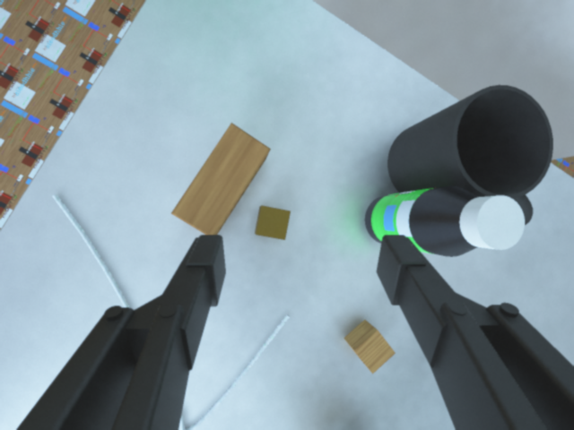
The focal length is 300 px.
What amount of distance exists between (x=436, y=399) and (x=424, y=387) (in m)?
0.019

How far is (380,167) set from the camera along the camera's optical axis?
29.1 centimetres

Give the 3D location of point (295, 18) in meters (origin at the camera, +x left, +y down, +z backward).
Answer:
(-0.008, -0.183, -0.279)

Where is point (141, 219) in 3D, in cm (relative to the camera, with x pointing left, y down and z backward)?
(12.5, 0.4, -25.7)

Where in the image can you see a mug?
(486,147)

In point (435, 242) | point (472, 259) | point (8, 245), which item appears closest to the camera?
point (435, 242)

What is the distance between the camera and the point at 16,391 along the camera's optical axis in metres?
0.242

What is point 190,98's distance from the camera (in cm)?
26.4

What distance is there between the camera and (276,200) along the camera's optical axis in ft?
0.903

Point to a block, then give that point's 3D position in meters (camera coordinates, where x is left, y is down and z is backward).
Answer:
(272, 222), at (0.012, 0.006, -0.249)

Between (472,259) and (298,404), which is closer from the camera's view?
(298,404)

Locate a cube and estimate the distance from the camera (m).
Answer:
(369,346), 0.260 m

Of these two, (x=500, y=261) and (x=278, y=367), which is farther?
(x=500, y=261)

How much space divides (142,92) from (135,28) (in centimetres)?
5.5

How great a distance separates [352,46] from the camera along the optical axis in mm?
287

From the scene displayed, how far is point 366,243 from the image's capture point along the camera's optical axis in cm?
28.9

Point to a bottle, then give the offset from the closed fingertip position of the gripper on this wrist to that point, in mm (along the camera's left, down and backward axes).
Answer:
(447,220), offset (-92, -14, -54)

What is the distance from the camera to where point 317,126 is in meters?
0.282

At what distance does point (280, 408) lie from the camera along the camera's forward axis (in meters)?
0.275

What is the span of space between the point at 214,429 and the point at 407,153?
29.5 centimetres

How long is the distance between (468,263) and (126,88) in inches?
14.24
